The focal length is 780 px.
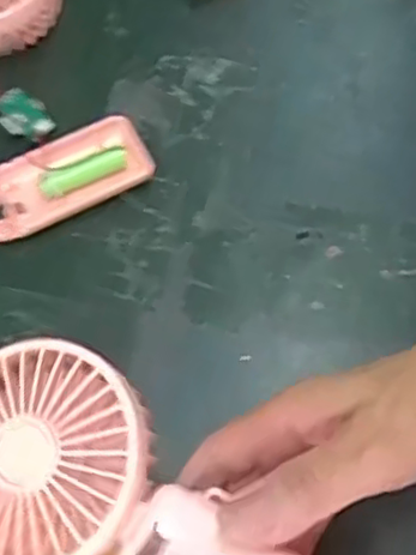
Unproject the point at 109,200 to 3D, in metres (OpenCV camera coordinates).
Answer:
(-0.055, -0.043, 0.435)

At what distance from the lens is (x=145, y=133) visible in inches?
17.80

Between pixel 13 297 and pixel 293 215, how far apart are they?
0.15 metres

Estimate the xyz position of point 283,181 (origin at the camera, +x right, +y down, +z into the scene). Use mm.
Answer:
(43, -54, 436)

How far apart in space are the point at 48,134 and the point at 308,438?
245 mm

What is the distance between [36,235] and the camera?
426mm

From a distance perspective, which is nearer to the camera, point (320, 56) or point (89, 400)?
point (89, 400)

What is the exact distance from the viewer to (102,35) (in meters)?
0.49

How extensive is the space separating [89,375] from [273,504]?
0.09 metres

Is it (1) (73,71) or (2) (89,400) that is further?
(1) (73,71)

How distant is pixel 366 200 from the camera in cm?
43.2

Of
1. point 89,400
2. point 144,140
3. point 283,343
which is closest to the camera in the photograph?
point 89,400

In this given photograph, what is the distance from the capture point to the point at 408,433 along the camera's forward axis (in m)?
0.28

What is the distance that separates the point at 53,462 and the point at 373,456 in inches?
4.63

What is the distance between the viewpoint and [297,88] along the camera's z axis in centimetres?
46.1

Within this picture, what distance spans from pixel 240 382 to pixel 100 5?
0.878 ft

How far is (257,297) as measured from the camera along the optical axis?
409 millimetres

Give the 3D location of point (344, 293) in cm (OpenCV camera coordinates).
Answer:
(7.1, 0.8, 40.7)

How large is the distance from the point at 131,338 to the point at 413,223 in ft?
0.54

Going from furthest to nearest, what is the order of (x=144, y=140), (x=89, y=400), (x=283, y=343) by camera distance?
(x=144, y=140) → (x=283, y=343) → (x=89, y=400)

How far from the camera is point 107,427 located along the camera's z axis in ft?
0.99

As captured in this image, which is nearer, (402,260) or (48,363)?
(48,363)

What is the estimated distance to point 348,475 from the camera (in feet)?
0.92
